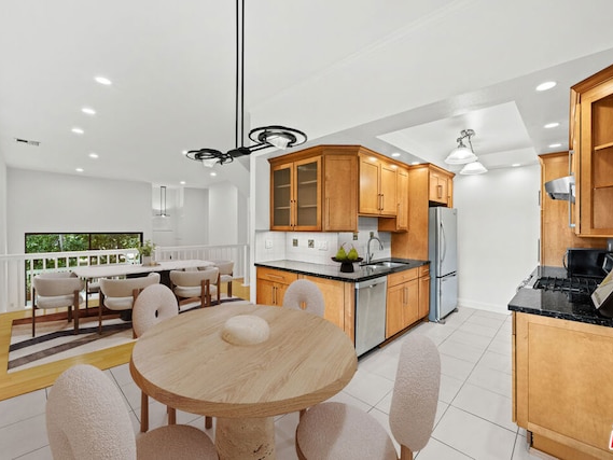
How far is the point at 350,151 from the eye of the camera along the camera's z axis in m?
3.15

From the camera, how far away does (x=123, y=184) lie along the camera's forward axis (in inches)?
302

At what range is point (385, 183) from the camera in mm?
3618

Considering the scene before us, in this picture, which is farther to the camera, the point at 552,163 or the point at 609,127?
the point at 552,163

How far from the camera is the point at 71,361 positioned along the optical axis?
2.94 meters

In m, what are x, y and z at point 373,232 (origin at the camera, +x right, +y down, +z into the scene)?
(0.93, 0.03, 3.96)

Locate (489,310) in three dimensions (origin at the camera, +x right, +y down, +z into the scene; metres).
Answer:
(2.84, 1.25, 4.38)

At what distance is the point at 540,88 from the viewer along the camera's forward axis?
5.55 ft

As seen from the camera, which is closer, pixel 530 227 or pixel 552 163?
pixel 552 163

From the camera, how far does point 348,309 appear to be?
108 inches

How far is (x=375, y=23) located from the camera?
186cm

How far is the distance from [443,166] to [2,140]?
648 cm

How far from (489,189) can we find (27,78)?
558cm

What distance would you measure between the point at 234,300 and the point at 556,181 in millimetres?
4670

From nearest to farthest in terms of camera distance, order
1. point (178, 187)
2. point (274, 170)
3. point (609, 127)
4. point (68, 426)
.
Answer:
point (68, 426) < point (609, 127) < point (274, 170) < point (178, 187)

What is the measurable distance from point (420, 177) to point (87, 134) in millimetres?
4630

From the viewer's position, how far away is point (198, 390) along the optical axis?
1.03m

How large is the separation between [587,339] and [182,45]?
313 cm

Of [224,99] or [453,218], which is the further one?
[453,218]

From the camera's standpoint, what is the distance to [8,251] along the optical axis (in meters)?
6.23

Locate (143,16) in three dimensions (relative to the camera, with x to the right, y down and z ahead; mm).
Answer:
(-1011, -1331, 1846)

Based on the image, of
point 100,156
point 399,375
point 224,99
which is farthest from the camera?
point 100,156

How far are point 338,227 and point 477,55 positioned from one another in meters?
1.92
